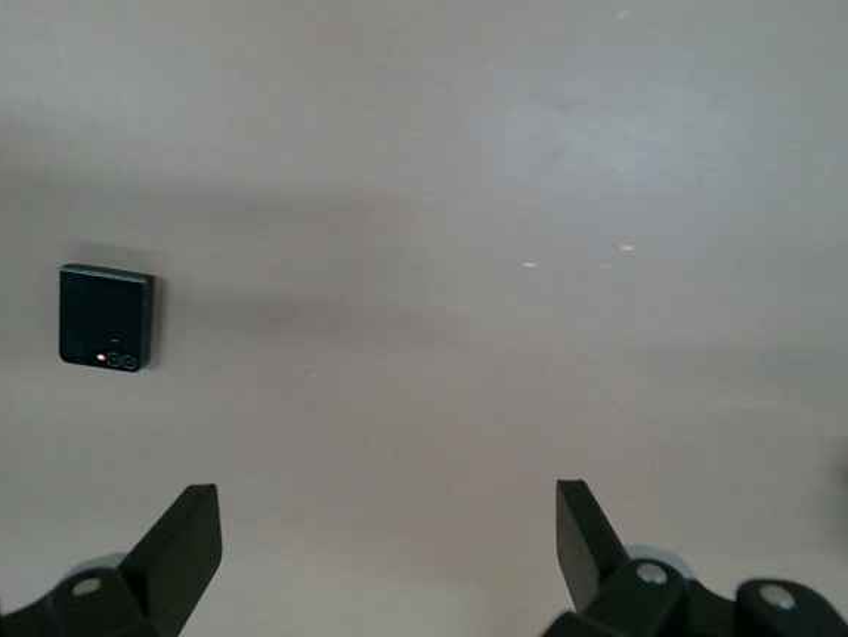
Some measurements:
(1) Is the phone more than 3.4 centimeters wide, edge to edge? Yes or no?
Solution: Yes.
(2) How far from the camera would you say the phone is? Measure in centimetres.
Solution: 46.5 centimeters.
